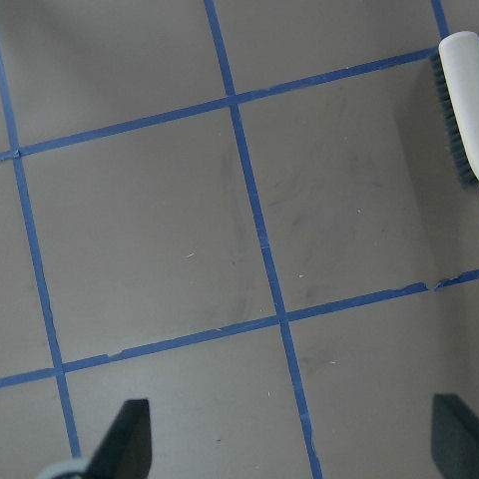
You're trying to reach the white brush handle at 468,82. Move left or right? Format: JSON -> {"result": "right"}
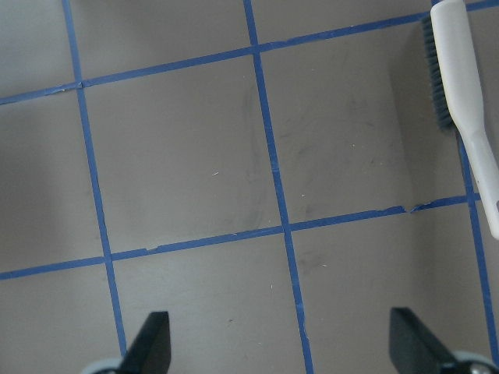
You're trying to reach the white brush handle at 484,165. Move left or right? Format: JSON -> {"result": "right"}
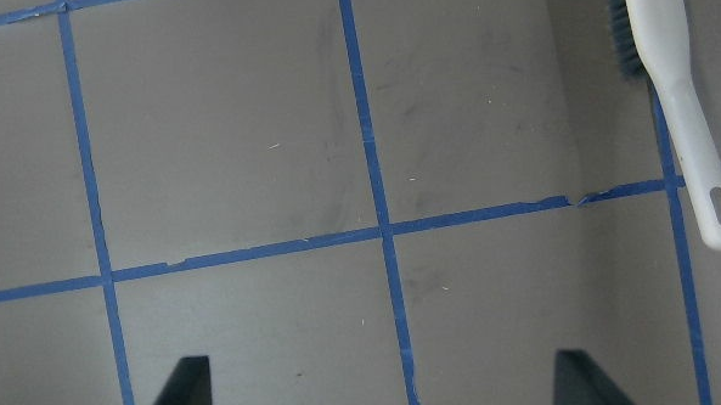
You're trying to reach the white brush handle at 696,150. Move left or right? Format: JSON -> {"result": "right"}
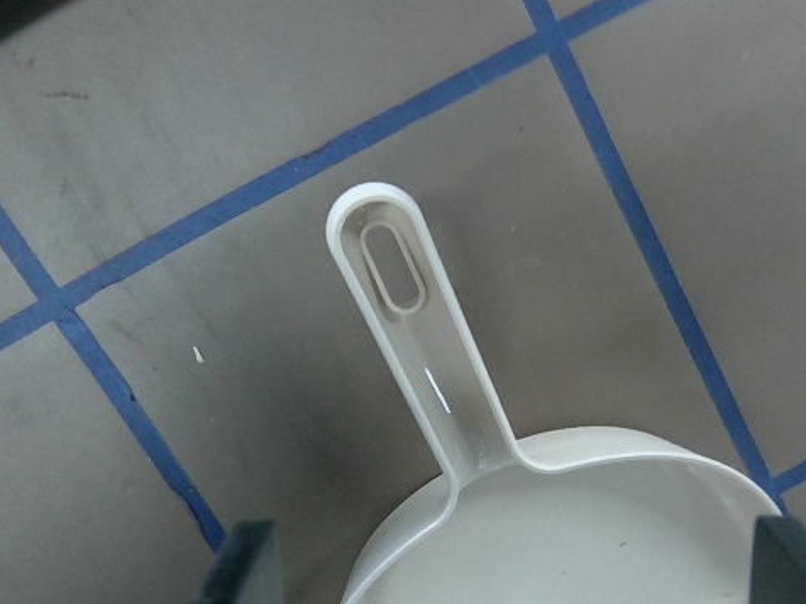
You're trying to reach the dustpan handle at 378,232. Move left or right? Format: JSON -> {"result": "left"}
